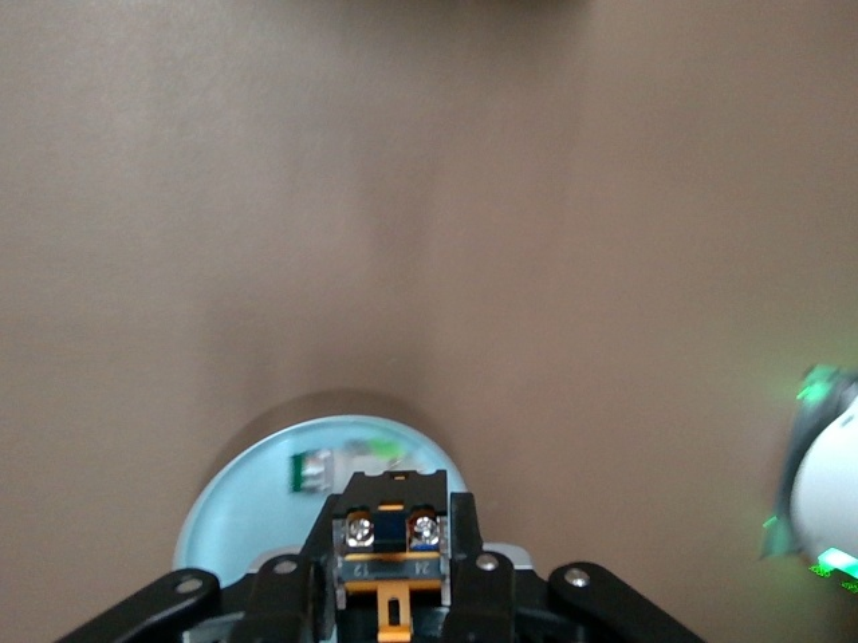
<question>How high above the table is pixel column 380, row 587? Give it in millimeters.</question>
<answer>Its height is 212 millimeters.</answer>
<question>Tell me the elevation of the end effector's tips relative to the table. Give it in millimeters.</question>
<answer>The drop is 177 millimeters.</answer>
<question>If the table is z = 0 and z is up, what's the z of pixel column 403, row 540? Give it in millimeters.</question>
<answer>Its height is 210 millimeters.</answer>
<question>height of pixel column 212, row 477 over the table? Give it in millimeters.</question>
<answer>Its height is 0 millimeters.</answer>
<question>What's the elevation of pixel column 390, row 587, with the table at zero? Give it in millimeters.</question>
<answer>It's 213 millimeters up.</answer>
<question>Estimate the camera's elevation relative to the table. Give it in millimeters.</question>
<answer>The camera is at 322 millimeters.</answer>
